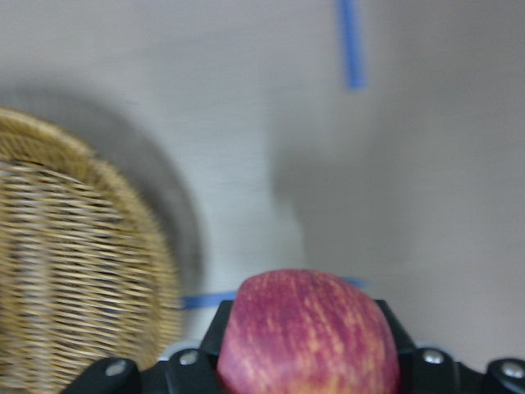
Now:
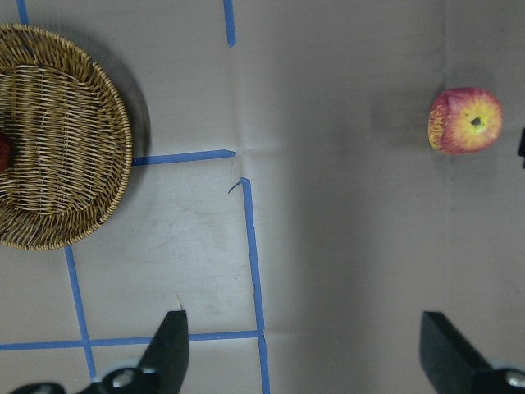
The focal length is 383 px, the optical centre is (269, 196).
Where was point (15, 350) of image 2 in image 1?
out of view
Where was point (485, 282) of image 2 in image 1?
out of view
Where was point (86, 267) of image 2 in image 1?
out of view
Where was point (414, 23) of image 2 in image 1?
out of view
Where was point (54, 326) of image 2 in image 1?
out of view
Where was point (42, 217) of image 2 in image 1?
out of view
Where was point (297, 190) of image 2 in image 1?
out of view
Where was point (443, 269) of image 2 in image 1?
out of view
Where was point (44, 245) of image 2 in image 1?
out of view
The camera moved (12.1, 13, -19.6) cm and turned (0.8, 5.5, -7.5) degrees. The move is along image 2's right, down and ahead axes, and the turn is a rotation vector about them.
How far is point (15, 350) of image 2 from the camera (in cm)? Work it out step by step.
Same point in image 1: out of view, so can't triangulate
Depth by eye ~ 51.6 cm
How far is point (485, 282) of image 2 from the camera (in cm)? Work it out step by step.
Same point in image 1: out of view, so can't triangulate
Depth by eye ~ 47.3 cm
